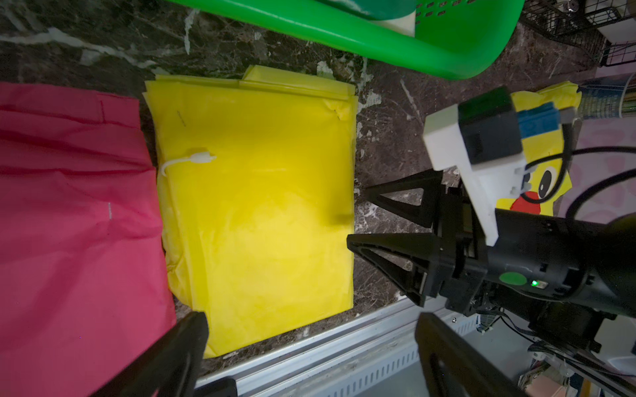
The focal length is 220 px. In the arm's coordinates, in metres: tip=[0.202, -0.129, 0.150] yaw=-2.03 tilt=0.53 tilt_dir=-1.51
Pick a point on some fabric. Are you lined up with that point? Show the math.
Fabric: pixel (257, 210)
Spot straight below the gripper: (251, 230)
Offset right in the image ≈ 0.007 m
Offset up in the image ≈ 0.017 m
Image right, in the arm's axes = (cos(yaw), sin(yaw)) = (cos(-2.03), sin(-2.03)) = (-0.443, -0.896)
Image up, in the arm's axes = (-sin(yaw), cos(yaw)) = (0.896, -0.443)
Move = offset right × image right + offset up × image up = 0.007 × (-0.443, -0.896) + 0.017 × (0.896, -0.443) = (0.012, -0.014) m
New position = tip + move = (0.202, -0.129) + (0.012, -0.014) = (0.214, -0.143) m
Distance to move = √(0.012² + (-0.014)²) = 0.018 m
Lined up (within 0.02 m)? 0.018 < 0.02, so yes
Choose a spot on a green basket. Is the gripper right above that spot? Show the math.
Green basket: pixel (462, 29)
Spot straight below the gripper: (251, 230)
Offset right in the image ≈ 0.173 m
Offset up in the image ≈ 0.159 m
Image right, in the arm's axes = (cos(yaw), sin(yaw)) = (cos(-2.03), sin(-2.03)) = (-0.443, -0.896)
Image up, in the arm's axes = (-sin(yaw), cos(yaw)) = (0.896, -0.443)
Move = offset right × image right + offset up × image up = 0.173 × (-0.443, -0.896) + 0.159 × (0.896, -0.443) = (0.066, -0.225) m
New position = tip + move = (0.202, -0.129) + (0.066, -0.225) = (0.268, -0.354) m
Distance to move = √(0.066² + (-0.225)²) = 0.234 m
Lined up (within 0.02 m)? 0.234 ≥ 0.02, so no
